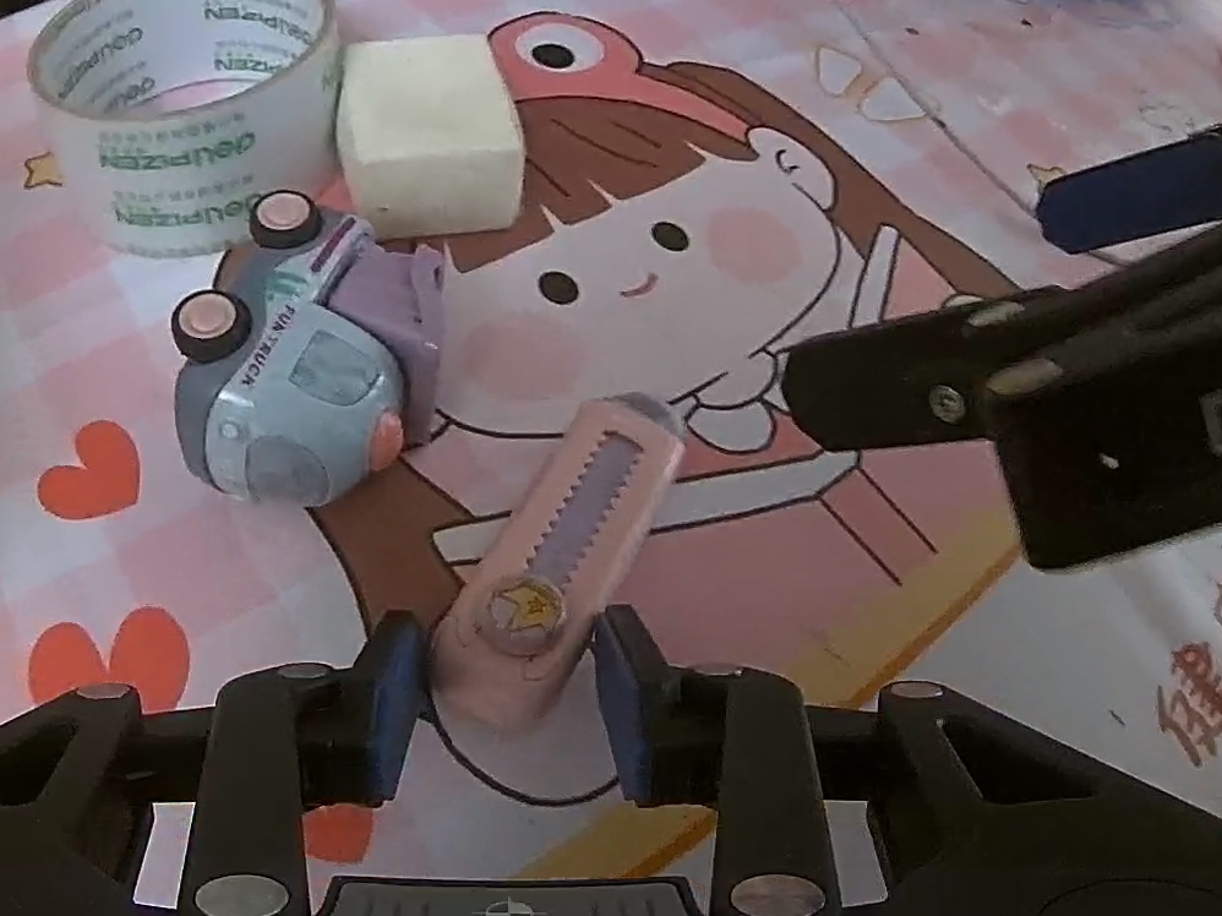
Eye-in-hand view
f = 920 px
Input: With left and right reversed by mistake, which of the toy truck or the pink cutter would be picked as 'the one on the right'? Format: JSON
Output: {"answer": "the toy truck"}
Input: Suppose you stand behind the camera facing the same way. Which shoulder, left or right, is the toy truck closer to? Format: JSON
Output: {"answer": "left"}
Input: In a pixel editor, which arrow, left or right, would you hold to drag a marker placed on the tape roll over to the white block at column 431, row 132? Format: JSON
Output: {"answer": "right"}
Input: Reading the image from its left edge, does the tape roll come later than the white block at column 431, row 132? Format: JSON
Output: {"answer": "no"}
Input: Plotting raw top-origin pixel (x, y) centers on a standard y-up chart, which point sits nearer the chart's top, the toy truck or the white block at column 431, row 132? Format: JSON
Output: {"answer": "the toy truck"}
